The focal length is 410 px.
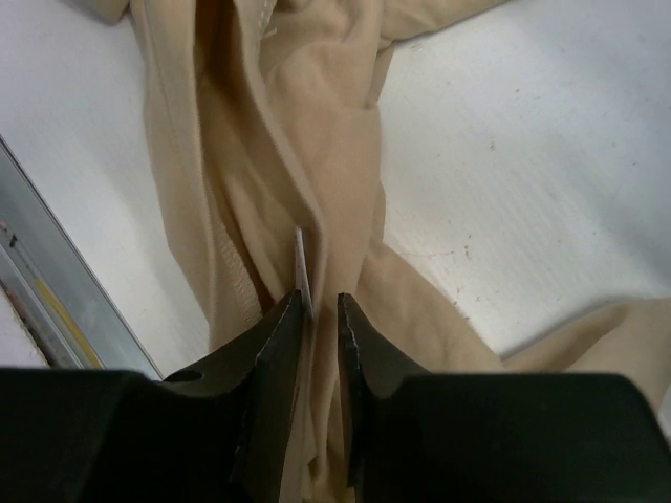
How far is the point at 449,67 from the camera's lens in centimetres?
21.7

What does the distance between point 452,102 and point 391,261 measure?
0.338ft

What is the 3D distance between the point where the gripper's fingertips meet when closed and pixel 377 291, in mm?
29

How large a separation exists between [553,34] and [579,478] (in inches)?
10.05

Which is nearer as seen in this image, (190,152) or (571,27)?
(190,152)

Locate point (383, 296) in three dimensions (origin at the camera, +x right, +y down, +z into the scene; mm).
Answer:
(19, 15, 166)

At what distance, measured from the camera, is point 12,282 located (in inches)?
8.09

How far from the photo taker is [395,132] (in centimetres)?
21.2

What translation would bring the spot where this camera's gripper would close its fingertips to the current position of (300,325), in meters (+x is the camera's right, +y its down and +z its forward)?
(-0.006, 0.007, -0.008)

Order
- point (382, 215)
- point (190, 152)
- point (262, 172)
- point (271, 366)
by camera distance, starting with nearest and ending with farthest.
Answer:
point (271, 366)
point (190, 152)
point (262, 172)
point (382, 215)

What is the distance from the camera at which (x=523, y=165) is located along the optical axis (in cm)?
21.1

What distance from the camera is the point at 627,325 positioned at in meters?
0.17

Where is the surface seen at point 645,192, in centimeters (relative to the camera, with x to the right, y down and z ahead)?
(16.0, -3.4, 21.0)

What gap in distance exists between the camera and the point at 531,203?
0.684ft

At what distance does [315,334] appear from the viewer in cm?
15.5

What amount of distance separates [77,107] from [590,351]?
0.893ft

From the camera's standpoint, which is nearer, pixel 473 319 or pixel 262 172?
pixel 262 172

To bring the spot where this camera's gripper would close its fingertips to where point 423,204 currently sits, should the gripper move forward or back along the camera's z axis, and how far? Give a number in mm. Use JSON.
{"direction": "forward", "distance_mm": 58}

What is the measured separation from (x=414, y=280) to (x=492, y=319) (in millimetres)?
61

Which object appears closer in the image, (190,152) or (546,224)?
(190,152)

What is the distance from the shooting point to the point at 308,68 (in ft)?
0.53

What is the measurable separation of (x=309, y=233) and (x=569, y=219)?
0.14 metres

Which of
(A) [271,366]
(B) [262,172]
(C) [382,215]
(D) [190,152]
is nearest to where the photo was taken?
(A) [271,366]

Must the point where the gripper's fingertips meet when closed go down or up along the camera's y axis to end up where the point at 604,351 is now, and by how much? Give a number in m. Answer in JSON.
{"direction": "down", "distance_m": 0.022}

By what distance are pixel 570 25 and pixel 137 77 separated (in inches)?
9.23

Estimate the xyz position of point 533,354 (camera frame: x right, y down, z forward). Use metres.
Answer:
(0.091, 0.045, 0.188)

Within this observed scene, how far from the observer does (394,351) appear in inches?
3.69
